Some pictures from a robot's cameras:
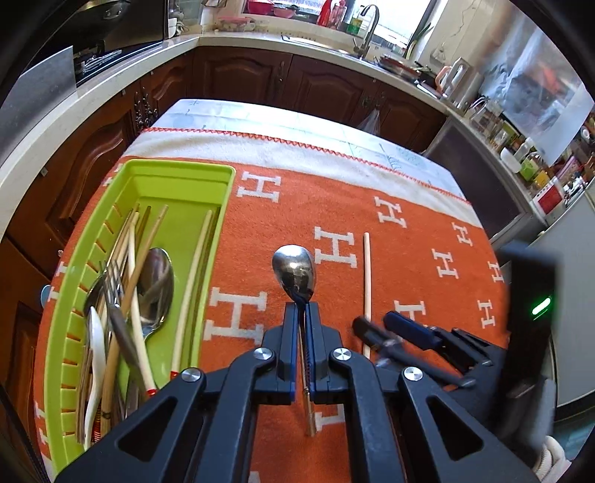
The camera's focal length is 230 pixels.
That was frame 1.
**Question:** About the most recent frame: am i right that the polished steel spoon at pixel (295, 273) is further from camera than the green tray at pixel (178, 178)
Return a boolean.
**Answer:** false

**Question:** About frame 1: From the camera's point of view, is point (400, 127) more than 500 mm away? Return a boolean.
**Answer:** true

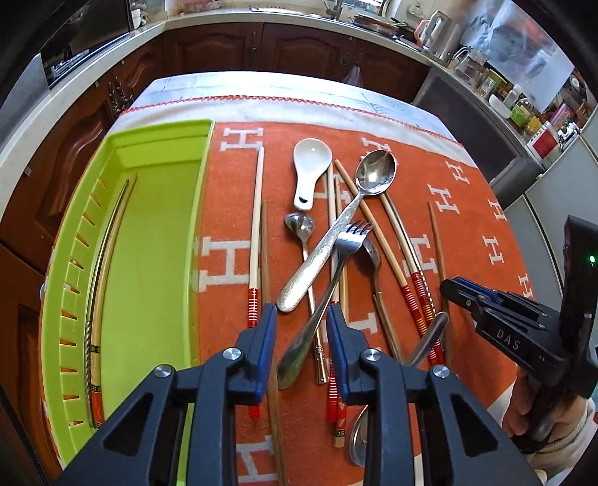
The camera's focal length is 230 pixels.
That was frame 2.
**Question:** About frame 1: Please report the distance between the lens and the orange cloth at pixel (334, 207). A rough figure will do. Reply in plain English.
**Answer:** The z-distance from the camera to the orange cloth at pixel (334, 207) is 262 mm.

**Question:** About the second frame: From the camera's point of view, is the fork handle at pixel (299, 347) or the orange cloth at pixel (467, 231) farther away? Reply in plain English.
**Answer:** Looking at the orange cloth at pixel (467, 231) and the fork handle at pixel (299, 347), the one further back is the orange cloth.

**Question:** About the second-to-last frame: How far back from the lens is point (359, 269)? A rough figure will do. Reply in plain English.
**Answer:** The depth of point (359, 269) is 224 mm.

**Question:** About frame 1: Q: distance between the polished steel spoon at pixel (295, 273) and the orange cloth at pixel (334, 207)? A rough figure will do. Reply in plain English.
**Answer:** The estimated distance from the orange cloth at pixel (334, 207) to the polished steel spoon at pixel (295, 273) is 159 mm.

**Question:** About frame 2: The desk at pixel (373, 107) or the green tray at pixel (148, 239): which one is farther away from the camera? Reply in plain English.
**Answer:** For the desk at pixel (373, 107) versus the green tray at pixel (148, 239), the deeper object is the desk.

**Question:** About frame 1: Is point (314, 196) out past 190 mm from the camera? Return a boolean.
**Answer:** true

